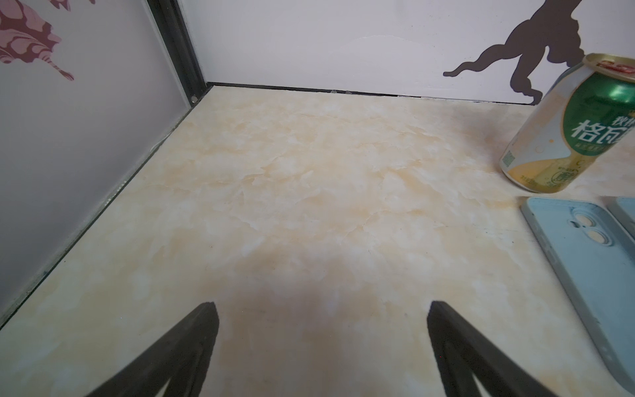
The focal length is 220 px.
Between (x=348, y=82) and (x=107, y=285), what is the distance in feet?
1.367

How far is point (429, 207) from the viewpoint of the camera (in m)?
0.230

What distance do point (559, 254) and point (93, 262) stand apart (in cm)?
39.4

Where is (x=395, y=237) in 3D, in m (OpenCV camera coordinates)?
(0.070, 0.042, 0.207)

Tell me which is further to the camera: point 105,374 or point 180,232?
point 180,232

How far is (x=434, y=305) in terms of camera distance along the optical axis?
95mm

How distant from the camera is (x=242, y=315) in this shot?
0.536ft

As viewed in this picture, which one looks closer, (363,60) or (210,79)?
(363,60)

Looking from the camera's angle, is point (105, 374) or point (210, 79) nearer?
point (105, 374)

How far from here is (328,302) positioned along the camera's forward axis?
0.557ft

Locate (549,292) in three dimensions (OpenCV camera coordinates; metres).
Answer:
(0.182, 0.078, 0.177)

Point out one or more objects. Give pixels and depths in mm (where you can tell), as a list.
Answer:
- green-and-gold can (563, 127): 196 mm
- light blue phone case (591, 275)

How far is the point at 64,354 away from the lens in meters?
0.146

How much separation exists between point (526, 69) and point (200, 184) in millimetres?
540

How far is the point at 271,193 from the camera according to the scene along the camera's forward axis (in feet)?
0.783

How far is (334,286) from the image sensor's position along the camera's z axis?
178mm

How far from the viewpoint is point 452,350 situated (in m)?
0.083

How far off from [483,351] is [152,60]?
485 mm
